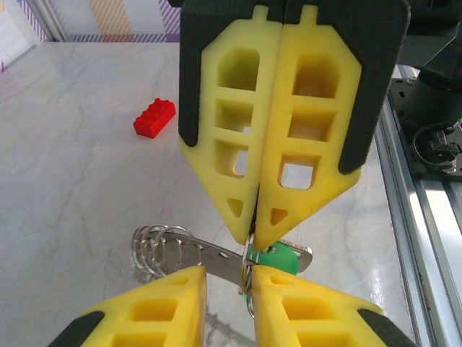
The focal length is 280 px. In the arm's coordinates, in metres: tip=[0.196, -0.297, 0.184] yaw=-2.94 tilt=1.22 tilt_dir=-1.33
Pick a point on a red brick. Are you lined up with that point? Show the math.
Red brick: at (154, 118)
Spot straight below the gripper: below the image
Error right in the image ≈ -0.117 m
Error up in the image ≈ 0.296 m
Image right, in the arm's axes = (cos(yaw), sin(yaw)) = (cos(-2.94), sin(-2.94)) = (-0.980, -0.200)
Image up, in the arm's axes = (-sin(yaw), cos(yaw)) = (0.200, -0.980)
Move = error right × image right + error up × image up = -0.117 × (-0.980, -0.200) + 0.296 × (0.200, -0.980) = (0.174, -0.267) m
Target = tip + move = (0.196, -0.297) + (0.174, -0.267) = (0.370, -0.564) m
Distance to move = √(0.174² + (-0.267)²) = 0.319 m
Lined up (within 0.02 m)? 0.319 ≥ 0.02, so no
